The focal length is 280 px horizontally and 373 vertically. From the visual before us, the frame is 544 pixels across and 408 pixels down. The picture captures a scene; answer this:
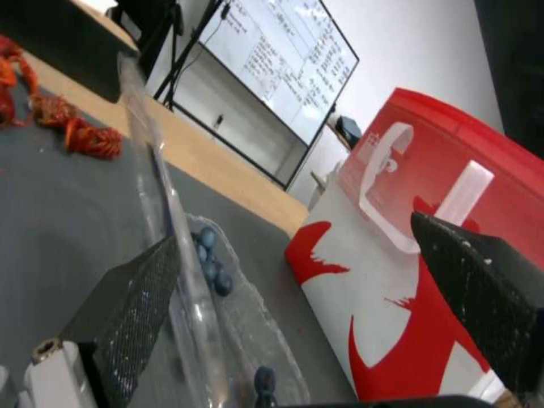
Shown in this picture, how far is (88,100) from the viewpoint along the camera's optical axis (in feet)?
1.29

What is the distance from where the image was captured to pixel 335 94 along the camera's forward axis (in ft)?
10.57

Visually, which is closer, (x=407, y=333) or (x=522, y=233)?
(x=522, y=233)

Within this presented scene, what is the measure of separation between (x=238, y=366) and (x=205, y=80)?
2.87m

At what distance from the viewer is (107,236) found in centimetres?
24.8

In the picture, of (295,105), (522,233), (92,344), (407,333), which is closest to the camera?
(92,344)

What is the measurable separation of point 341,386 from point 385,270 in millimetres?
124

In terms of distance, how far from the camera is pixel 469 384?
277mm

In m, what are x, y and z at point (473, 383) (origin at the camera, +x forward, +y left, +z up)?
(0.275, -0.204, -0.132)

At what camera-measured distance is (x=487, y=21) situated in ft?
11.16

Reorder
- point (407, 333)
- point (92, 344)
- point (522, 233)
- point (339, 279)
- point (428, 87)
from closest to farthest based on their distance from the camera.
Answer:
point (92, 344) < point (522, 233) < point (407, 333) < point (339, 279) < point (428, 87)

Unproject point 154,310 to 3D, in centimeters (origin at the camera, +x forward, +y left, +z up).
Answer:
(9.4, 4.0, -2.6)

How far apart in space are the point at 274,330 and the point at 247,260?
0.10 metres

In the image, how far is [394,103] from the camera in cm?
42.1

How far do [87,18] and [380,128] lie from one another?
0.44 m

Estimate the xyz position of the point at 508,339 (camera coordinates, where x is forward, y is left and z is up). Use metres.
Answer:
(0.072, -0.063, -0.026)

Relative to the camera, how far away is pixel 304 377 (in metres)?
0.30

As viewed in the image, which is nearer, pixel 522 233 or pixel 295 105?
pixel 522 233

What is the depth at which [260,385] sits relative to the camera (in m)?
0.23

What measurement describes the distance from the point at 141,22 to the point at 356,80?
2355 millimetres

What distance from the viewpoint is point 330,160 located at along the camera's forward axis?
3.60m

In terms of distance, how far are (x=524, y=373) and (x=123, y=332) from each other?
0.10 m
